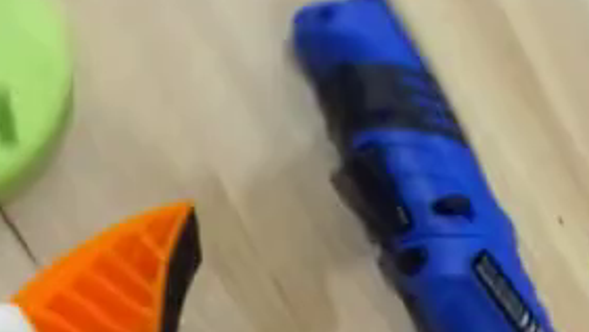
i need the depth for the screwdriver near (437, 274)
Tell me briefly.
The screwdriver near (437, 274) sits about 26.8 cm away.
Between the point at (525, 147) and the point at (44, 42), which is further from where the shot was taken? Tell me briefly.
The point at (525, 147).
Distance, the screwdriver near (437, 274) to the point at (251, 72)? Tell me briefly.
Straight line: 11.3 cm.
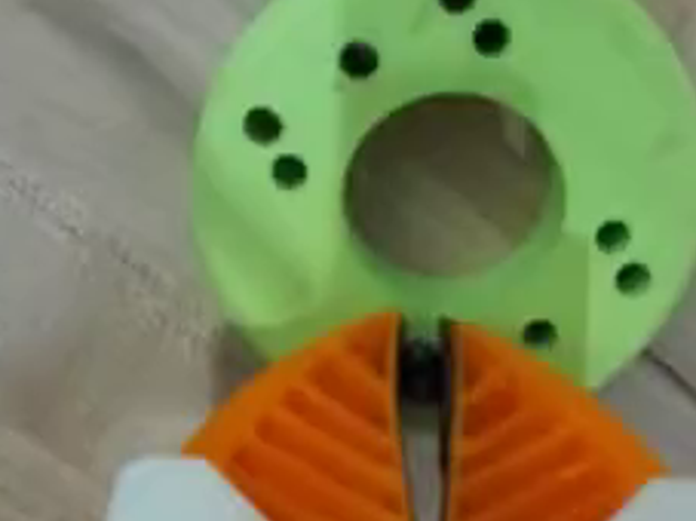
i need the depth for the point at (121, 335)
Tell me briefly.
The point at (121, 335) sits about 22.3 cm away.
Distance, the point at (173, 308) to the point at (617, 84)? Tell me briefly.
Straight line: 9.4 cm.
